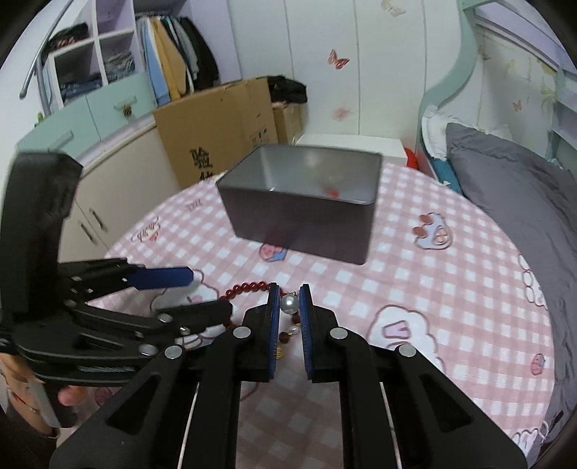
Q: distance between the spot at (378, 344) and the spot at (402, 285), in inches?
about 2.2 in
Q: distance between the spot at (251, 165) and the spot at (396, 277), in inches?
about 7.5 in
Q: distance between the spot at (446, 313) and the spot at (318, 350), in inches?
about 5.4 in
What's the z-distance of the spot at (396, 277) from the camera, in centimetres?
about 17.4 cm
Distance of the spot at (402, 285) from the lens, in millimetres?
about 168 mm
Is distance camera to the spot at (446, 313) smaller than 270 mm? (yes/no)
yes
